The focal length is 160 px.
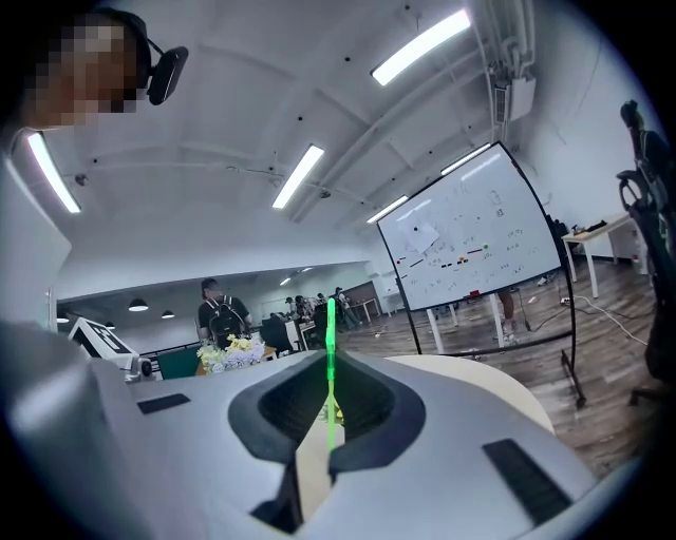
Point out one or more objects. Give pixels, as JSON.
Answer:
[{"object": "stick", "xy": [331, 328]}]

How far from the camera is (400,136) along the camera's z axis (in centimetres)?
223.1

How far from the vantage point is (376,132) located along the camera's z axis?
6.827 ft

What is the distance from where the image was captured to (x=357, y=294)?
4904 mm

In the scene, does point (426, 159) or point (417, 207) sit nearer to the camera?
point (417, 207)

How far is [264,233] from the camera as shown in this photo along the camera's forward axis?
3.153 metres

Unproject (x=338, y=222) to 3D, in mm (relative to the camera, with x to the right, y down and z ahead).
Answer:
(82, -1483, 4571)

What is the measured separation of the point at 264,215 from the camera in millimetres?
3274

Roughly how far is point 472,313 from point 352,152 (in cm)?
365.7

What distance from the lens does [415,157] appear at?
2.778 meters

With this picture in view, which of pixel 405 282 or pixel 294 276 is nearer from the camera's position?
pixel 405 282

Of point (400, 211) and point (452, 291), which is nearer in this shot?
point (452, 291)

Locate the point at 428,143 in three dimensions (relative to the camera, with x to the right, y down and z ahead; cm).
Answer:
(186.5, -259.2, 242.8)

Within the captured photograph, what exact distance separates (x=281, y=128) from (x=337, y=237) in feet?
10.061

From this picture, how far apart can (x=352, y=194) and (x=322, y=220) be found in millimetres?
1162

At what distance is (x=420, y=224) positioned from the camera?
3.669 ft

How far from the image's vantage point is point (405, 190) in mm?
3531

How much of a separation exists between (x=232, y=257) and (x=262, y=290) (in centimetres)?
231.4
